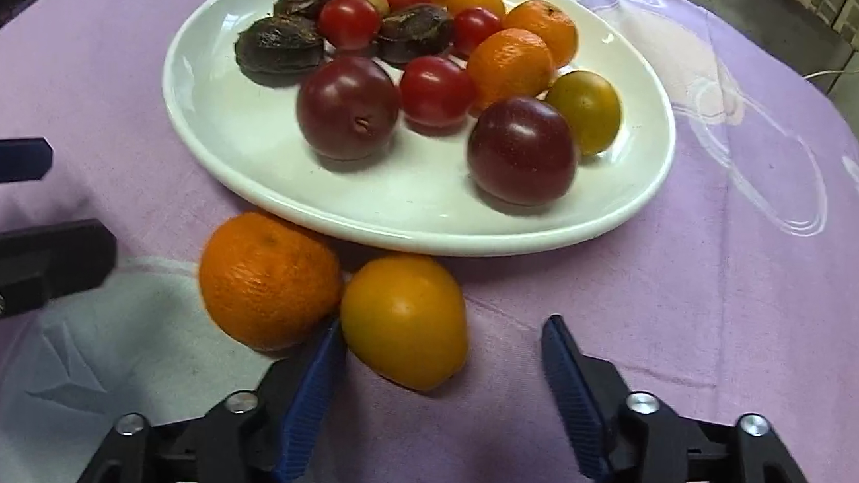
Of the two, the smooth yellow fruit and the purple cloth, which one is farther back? The purple cloth
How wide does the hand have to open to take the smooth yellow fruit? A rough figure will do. Around 36 mm
